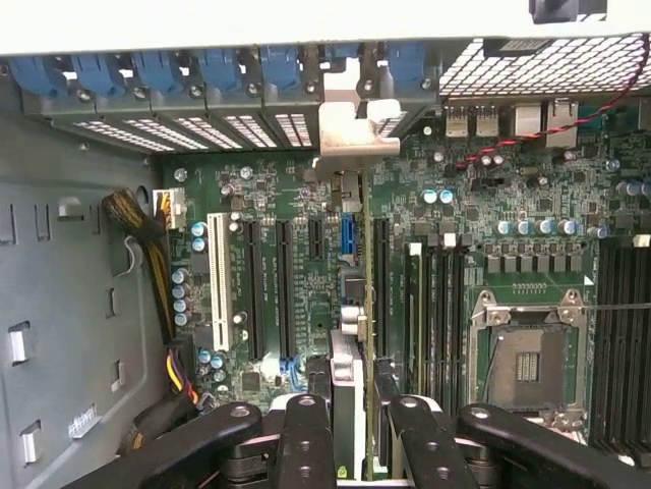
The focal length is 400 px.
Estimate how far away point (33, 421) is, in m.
0.147
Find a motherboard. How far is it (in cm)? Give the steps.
Location: (486, 280)
Endpoints: (174, 272), (599, 275)
Size in pixels = sqrt((599 - 174)^2 + (275 - 272)^2) = 425 px
Actual size: about 27.0 cm
Distance from the camera = focal length * actual size / size in pixels = 400 * 27.0 / 425 = 25.4 cm
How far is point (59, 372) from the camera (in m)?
0.162
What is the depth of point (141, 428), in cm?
19.9
